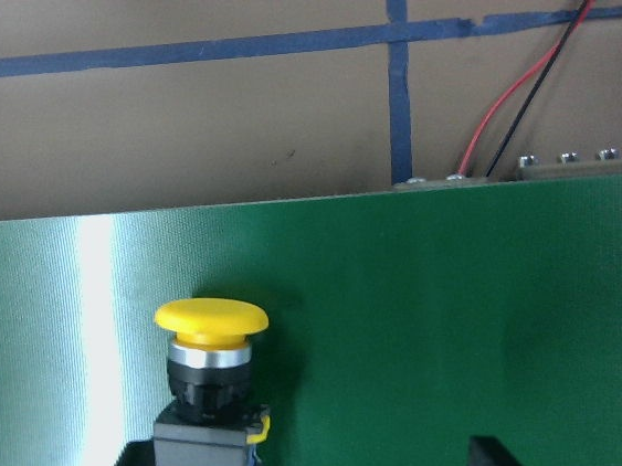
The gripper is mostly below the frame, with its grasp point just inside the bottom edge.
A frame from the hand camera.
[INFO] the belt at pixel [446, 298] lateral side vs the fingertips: right
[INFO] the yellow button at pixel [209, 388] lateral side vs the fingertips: left
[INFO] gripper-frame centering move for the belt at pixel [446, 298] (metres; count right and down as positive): (0.05, -0.04)
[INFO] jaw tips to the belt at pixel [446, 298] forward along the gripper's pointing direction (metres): 0.04
